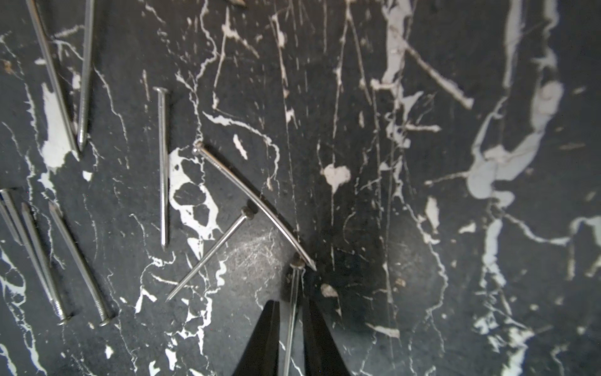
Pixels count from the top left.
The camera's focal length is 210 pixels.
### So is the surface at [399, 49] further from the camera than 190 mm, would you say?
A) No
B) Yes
A

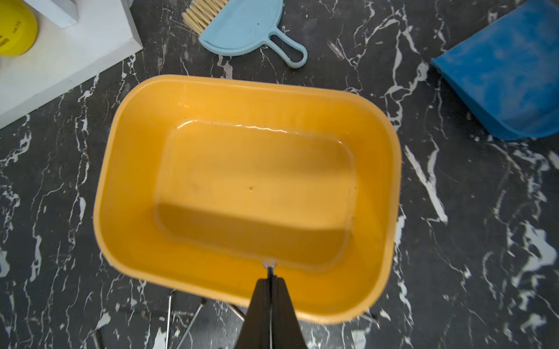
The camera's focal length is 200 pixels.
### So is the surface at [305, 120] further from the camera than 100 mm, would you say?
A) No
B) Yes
B

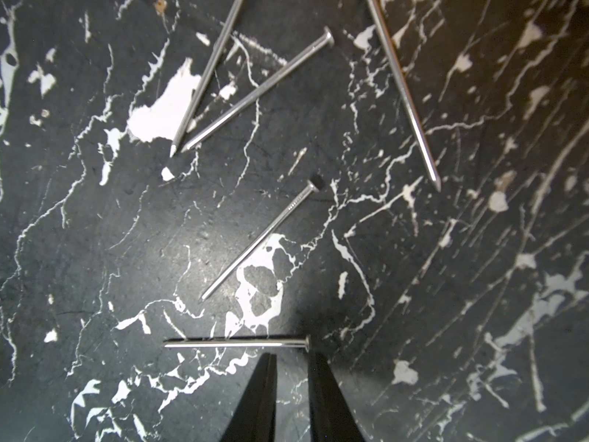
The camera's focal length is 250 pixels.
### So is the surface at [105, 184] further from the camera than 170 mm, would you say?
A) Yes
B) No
B

